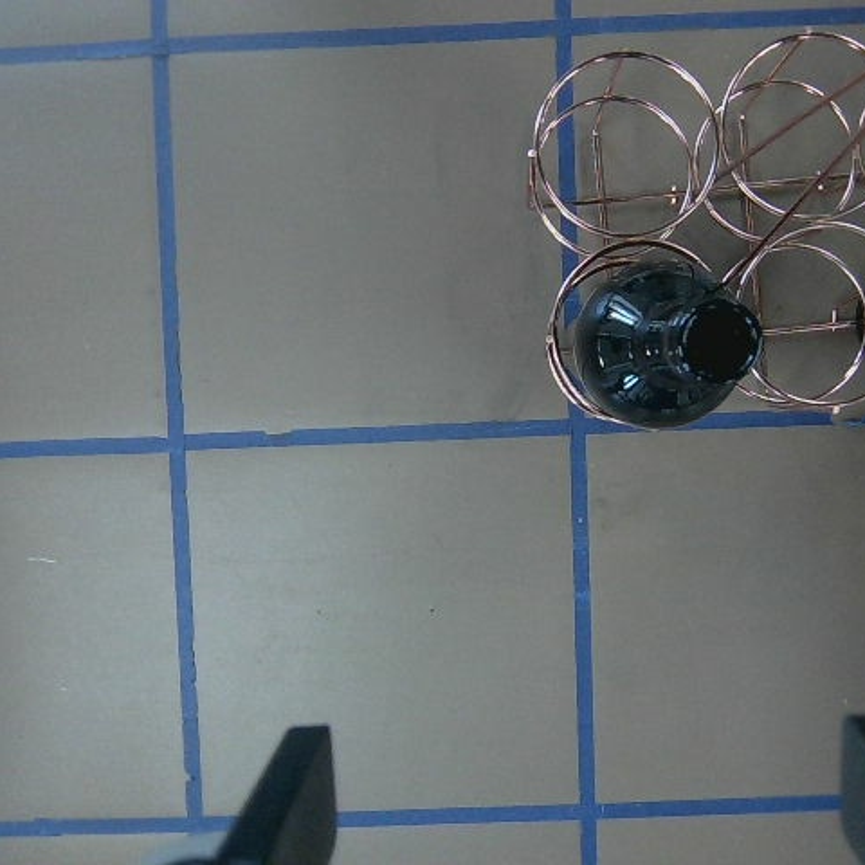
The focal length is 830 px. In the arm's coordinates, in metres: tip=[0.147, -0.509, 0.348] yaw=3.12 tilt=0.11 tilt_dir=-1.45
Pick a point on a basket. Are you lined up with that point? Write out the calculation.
Basket: pixel (784, 197)
Spot straight below the gripper: (551, 536)
Gap right in the image ≈ 0.143 m
Gap up in the image ≈ 0.203 m
Image right, in the arm's axes = (cos(yaw), sin(yaw)) = (cos(3.12), sin(3.12)) = (-1.000, 0.022)
Image up, in the arm's axes = (-sin(yaw), cos(yaw)) = (-0.022, -1.000)
Move = gap right × image right + gap up × image up = 0.143 × (-1.000, 0.022) + 0.203 × (-0.022, -1.000) = (-0.147, -0.200) m
New position = tip + move = (0.147, -0.509) + (-0.147, -0.200) = (0.000, -0.709) m
Distance to move = √((-0.147)² + (-0.200)²) = 0.248 m
Lined up (within 0.02 m)? 0.248 ≥ 0.02, so no
